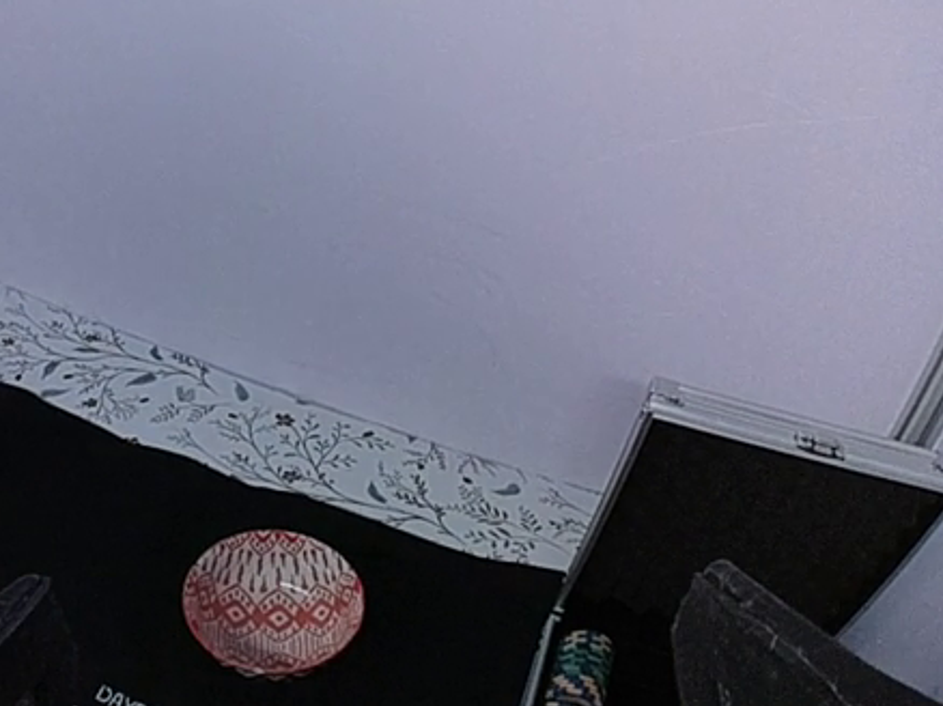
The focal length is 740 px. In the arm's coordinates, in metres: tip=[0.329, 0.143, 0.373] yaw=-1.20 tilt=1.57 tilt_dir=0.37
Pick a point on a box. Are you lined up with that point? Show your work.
Box: at (814, 506)
Spot straight below the gripper: below the picture
Error right in the picture ≈ 0.273 m
Error up in the picture ≈ 0.188 m
Picture right, in the arm's axes = (cos(yaw), sin(yaw)) = (cos(-1.20), sin(-1.20)) = (0.362, -0.932)
Picture up, in the arm's axes = (-sin(yaw), cos(yaw)) = (0.932, 0.362)
Move = error right · picture right + error up · picture up = 0.273 · (0.362, -0.932) + 0.188 · (0.932, 0.362) = (0.274, -0.186) m
Goal = tip + move = (0.329, 0.143) + (0.274, -0.186) = (0.603, -0.043) m
Distance to move = √(0.274² + (-0.186)²) = 0.331 m
Lined up (within 0.02 m)? 0.331 ≥ 0.02, so no
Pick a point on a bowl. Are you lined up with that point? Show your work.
Bowl: at (272, 599)
Spot straight below the gripper: below the picture
Error right in the picture ≈ -0.033 m
Error up in the picture ≈ 0.260 m
Picture right, in the arm's axes = (cos(yaw), sin(yaw)) = (cos(-1.20), sin(-1.20)) = (0.362, -0.932)
Picture up, in the arm's axes = (-sin(yaw), cos(yaw)) = (0.932, 0.362)
Move = error right · picture right + error up · picture up = -0.033 · (0.362, -0.932) + 0.260 · (0.932, 0.362) = (0.230, 0.125) m
Goal = tip + move = (0.329, 0.143) + (0.230, 0.125) = (0.559, 0.268) m
Distance to move = √(0.230² + 0.125²) = 0.262 m
Lined up (within 0.02 m)? 0.262 ≥ 0.02, so no
